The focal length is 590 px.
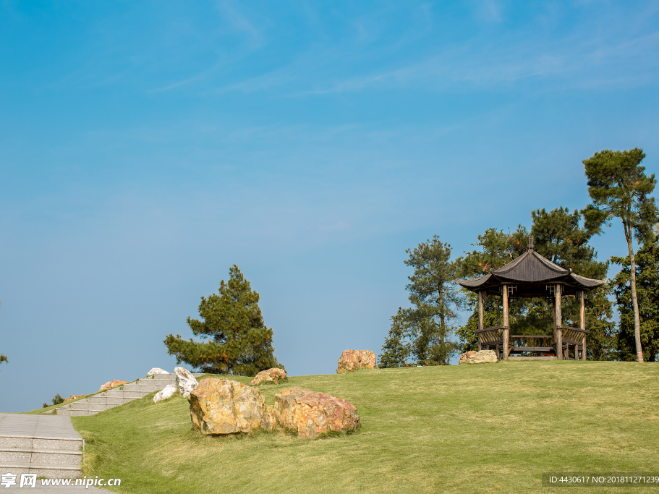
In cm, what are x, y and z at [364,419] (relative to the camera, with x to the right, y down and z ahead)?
(75, 364, 1244)

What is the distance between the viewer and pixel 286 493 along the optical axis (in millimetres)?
8166

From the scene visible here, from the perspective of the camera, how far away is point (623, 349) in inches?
1273

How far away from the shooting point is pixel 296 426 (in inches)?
437

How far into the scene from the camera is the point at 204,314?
96.6 ft

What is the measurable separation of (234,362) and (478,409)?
17.9 m

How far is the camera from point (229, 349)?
28.2 meters

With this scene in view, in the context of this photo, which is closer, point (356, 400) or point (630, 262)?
point (356, 400)

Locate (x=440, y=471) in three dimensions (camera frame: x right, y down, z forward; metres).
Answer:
(1.53, 3.09, 8.07)

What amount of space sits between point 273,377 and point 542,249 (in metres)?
23.8

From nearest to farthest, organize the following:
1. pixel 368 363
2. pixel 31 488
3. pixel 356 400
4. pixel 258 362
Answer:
1. pixel 31 488
2. pixel 356 400
3. pixel 368 363
4. pixel 258 362

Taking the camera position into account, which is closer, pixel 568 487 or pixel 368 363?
pixel 568 487

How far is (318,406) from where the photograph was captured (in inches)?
438

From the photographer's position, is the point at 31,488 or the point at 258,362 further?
the point at 258,362

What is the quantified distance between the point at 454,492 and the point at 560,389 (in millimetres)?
7913

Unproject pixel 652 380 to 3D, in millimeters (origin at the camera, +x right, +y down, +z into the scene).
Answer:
(7766, 3206, 14077)

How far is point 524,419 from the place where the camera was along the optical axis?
460 inches

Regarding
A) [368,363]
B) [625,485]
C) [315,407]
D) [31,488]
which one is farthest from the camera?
[368,363]

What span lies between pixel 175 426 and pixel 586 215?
81.8ft

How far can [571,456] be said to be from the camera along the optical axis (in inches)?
346

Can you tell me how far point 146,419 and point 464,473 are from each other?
10078mm

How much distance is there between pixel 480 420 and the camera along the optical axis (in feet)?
38.9

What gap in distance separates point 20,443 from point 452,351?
28.2 m
